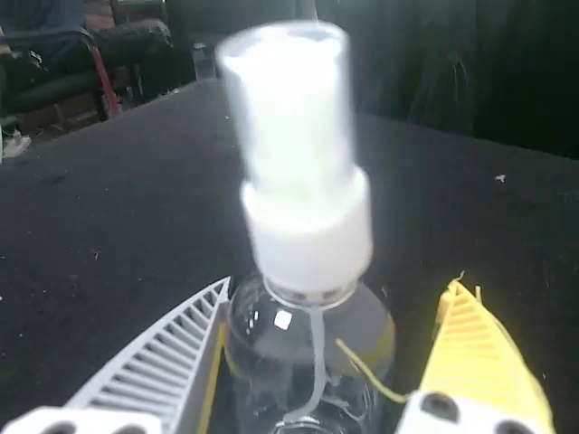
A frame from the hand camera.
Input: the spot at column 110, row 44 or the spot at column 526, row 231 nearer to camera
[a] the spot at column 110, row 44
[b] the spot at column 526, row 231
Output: [b]
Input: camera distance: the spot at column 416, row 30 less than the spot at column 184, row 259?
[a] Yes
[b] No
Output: [b]
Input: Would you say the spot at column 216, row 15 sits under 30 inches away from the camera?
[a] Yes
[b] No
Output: [b]
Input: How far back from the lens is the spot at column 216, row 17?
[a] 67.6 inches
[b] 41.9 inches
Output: [a]
